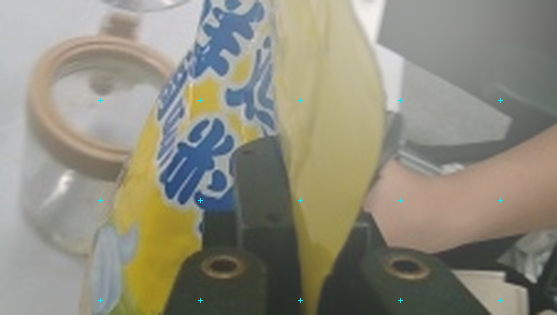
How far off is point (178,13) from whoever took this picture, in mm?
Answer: 440 millimetres
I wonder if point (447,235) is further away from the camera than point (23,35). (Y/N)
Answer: N
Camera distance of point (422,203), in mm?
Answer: 301 millimetres
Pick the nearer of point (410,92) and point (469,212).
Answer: point (469,212)
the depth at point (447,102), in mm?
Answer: 1652 millimetres
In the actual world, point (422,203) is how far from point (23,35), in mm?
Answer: 289 millimetres
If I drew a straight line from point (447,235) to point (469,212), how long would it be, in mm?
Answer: 25 millimetres
